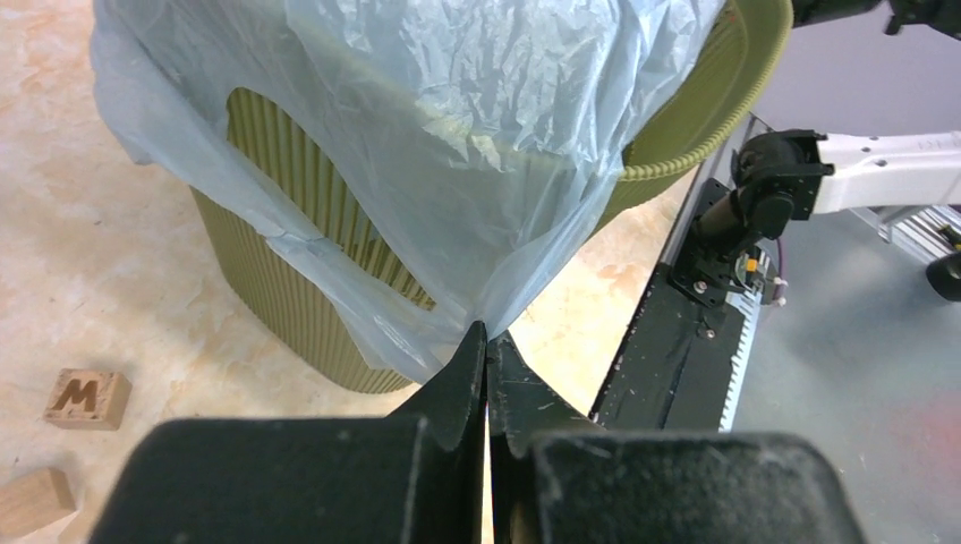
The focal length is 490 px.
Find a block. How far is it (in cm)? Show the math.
Position in the image: (91, 393)
Edges: (85, 429), (89, 370)
Size in the image = sqrt((89 - 85)**2 + (429 - 370)**2) = 59 px
True size ~ 3.3 cm
Distance from the camera = focal length * true size / size in the image = 490 * 3.3 / 59 = 27.4 cm
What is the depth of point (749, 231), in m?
0.510
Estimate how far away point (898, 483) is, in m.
0.512
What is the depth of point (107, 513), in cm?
3.0
